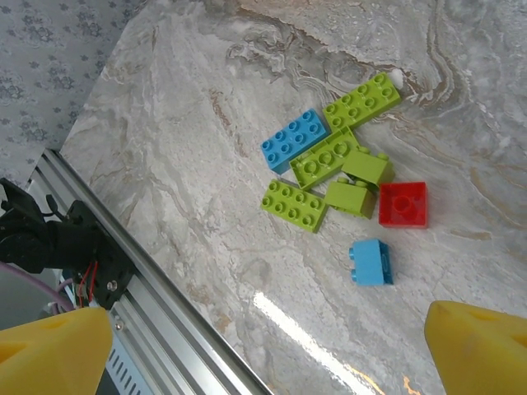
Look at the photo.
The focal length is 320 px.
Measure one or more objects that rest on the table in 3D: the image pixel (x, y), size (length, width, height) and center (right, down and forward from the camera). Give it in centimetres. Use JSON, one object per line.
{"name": "blue toy brick", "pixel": [372, 264], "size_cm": [3.1, 2.5, 3.2], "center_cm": [8.3, 5.0, 24.2]}

